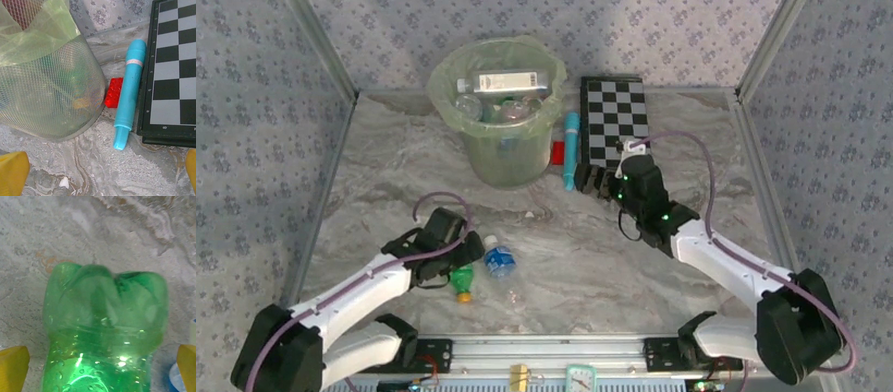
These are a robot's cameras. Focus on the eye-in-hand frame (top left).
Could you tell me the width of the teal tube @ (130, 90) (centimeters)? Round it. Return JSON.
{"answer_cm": 3}

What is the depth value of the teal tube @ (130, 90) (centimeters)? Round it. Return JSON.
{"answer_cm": 29}

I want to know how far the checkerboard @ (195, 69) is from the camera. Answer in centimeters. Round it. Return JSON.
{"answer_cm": 25}

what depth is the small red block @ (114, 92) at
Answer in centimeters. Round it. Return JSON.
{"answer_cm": 32}

